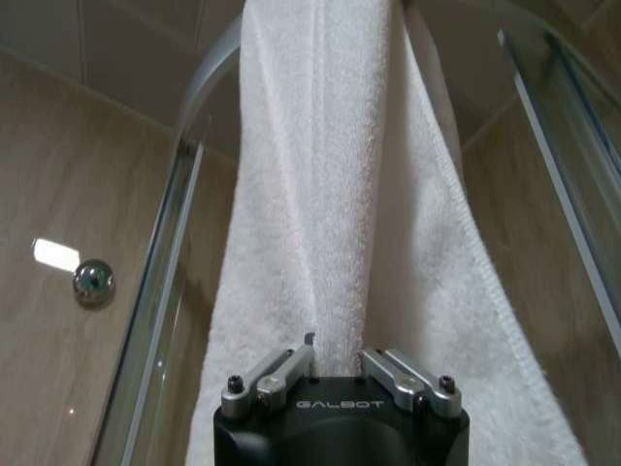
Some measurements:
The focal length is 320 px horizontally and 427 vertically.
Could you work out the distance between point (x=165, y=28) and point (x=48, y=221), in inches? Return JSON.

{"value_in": 19.5}

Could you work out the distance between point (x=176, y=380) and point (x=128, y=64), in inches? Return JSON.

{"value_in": 27.5}

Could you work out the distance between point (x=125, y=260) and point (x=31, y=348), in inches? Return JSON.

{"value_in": 9.7}

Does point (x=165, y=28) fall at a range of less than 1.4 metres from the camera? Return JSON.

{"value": true}

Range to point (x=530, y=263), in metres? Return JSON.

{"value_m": 0.844}

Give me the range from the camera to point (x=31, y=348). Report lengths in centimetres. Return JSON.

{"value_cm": 73.4}

